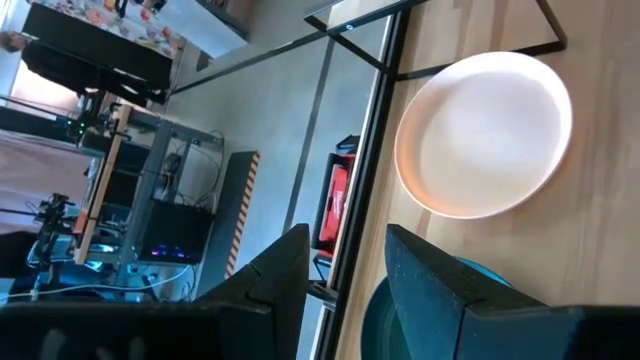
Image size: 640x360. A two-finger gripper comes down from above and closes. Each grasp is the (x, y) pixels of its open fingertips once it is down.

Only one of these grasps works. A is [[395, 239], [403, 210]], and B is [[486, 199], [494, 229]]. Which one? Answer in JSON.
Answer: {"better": "B", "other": "misses"}

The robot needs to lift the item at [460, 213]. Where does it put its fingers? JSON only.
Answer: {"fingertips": [[428, 219], [438, 189]]}

